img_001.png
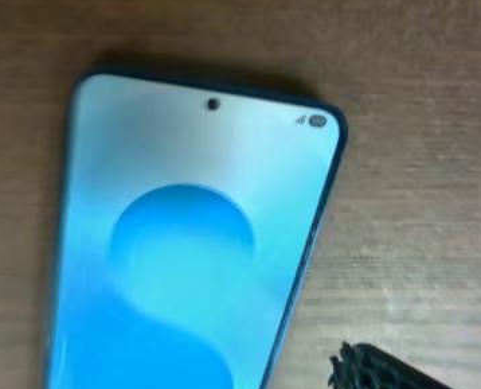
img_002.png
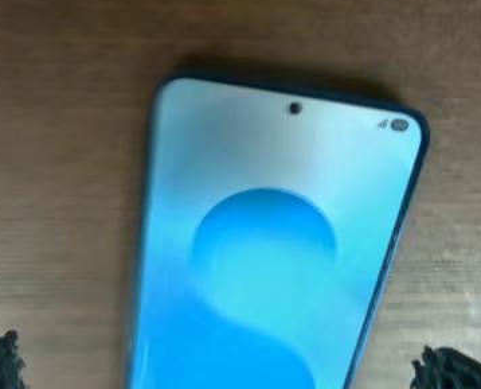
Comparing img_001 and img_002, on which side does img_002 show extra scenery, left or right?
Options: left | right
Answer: left
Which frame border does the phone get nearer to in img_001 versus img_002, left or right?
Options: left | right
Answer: left
